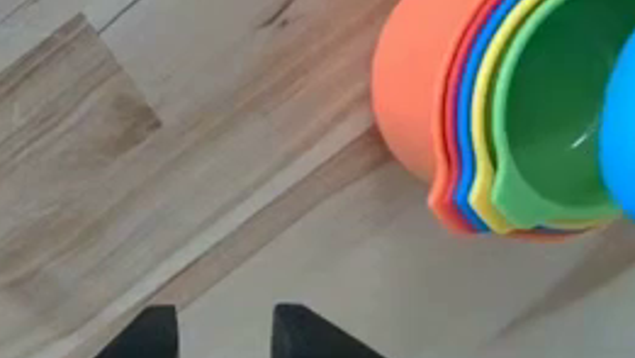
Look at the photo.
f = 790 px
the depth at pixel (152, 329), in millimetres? Roughly 93 mm from the viewpoint.
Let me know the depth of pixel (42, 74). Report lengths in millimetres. I'd estimate 229 mm.
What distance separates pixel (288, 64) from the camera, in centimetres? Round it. 26 cm from the camera.
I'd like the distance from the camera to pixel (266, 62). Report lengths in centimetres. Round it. I'd estimate 26 cm.
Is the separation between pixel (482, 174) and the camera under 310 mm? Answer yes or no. Yes.
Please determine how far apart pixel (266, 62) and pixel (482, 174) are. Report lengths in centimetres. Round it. It comes to 8 cm.
